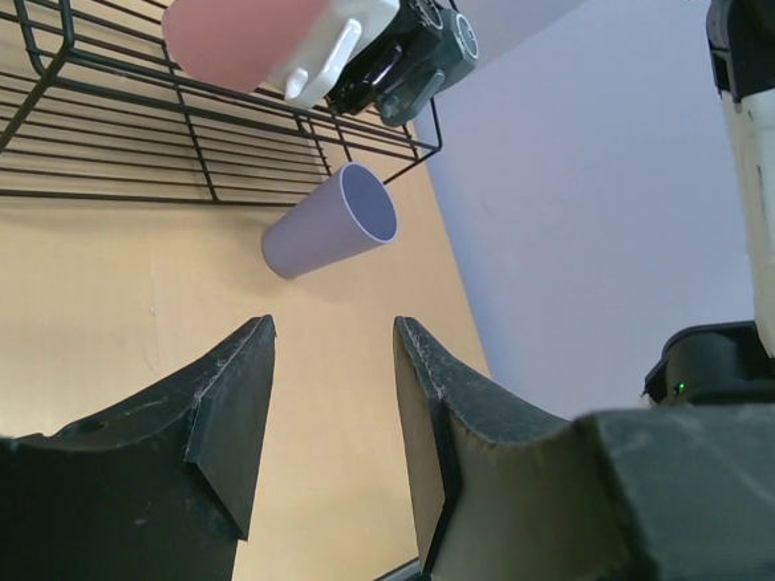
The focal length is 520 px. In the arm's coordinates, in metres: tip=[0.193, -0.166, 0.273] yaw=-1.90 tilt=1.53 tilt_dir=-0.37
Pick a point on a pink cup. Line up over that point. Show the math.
Pink cup: at (246, 13)
Spot straight below the gripper: (1, 481)
Offset right in the picture ≈ -0.013 m (measured in the arm's xy plane; from this camera angle, the point appears right of the landing spot)
Offset up in the picture ≈ 0.240 m
Picture right, in the arm's axes = (cos(yaw), sin(yaw)) = (cos(-1.90), sin(-1.90)) = (-0.323, -0.946)
Picture up, in the arm's axes = (-sin(yaw), cos(yaw)) = (0.946, -0.323)
Move = offset right × picture right + offset up × picture up = -0.013 × (-0.323, -0.946) + 0.240 × (0.946, -0.323) = (0.231, -0.065) m
New position = tip + move = (0.193, -0.166) + (0.231, -0.065) = (0.424, -0.231) m
Distance to move = √(0.231² + (-0.065)²) = 0.240 m
Already lined up (within 0.02 m)? 0.240 ≥ 0.02, so no
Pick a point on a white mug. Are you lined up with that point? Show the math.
White mug: at (364, 7)
Spot straight below the gripper: (1, 481)
Offset right in the picture ≈ 0.057 m
Offset up in the picture ≈ 0.300 m
Picture right, in the arm's axes = (cos(yaw), sin(yaw)) = (cos(-1.90), sin(-1.90)) = (-0.323, -0.946)
Picture up, in the arm's axes = (-sin(yaw), cos(yaw)) = (0.946, -0.323)
Move = offset right × picture right + offset up × picture up = 0.057 × (-0.323, -0.946) + 0.300 × (0.946, -0.323) = (0.265, -0.151) m
New position = tip + move = (0.193, -0.166) + (0.265, -0.151) = (0.458, -0.317) m
Distance to move = √(0.265² + (-0.151)²) = 0.305 m
Lined up (within 0.02 m)? 0.305 ≥ 0.02, so no
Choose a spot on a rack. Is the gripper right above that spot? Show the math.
Rack: at (80, 113)
Spot straight below the gripper: (1, 481)
Offset right in the picture ≈ -0.045 m (measured in the arm's xy plane; from this camera angle, the point appears right of the landing spot)
Offset up in the picture ≈ 0.286 m
Picture right, in the arm's axes = (cos(yaw), sin(yaw)) = (cos(-1.90), sin(-1.90)) = (-0.323, -0.946)
Picture up, in the arm's axes = (-sin(yaw), cos(yaw)) = (0.946, -0.323)
Move = offset right × picture right + offset up × picture up = -0.045 × (-0.323, -0.946) + 0.286 × (0.946, -0.323) = (0.285, -0.050) m
New position = tip + move = (0.193, -0.166) + (0.285, -0.050) = (0.478, -0.216) m
Distance to move = √(0.285² + (-0.050)²) = 0.289 m
Lined up (within 0.02 m)? 0.289 ≥ 0.02, so no
